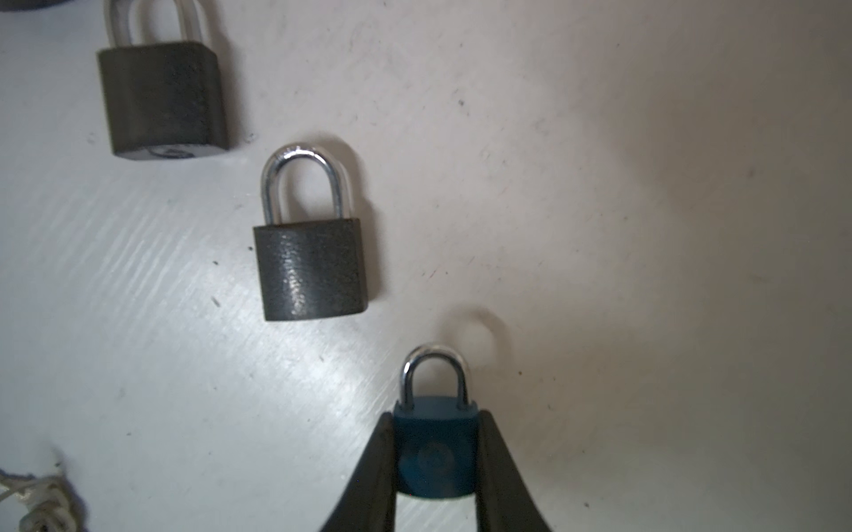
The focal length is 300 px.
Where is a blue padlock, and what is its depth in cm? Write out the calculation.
Location: (436, 424)
Edge pixels: (393, 421), (477, 421)
Apparent size = 477 - 393 = 84 px
Real size ≈ 2.4 cm
Depth = focal length · real size / apparent size = 300 · 2.4 / 84 = 8.6 cm
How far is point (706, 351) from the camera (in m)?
0.104
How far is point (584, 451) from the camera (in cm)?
10.8
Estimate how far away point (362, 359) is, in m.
0.104
